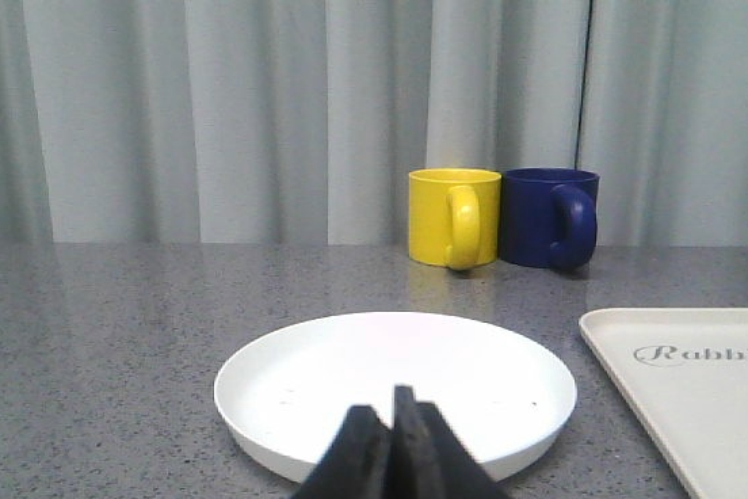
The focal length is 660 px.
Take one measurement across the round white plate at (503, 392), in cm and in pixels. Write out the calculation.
Real size ≈ 17.7 cm
Edges: (214, 397), (575, 394)
Size in pixels = √((575 − 214)² + (397 − 394)²) = 361 px
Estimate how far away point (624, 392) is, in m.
0.349
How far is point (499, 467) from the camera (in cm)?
27.5
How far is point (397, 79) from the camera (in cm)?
67.8
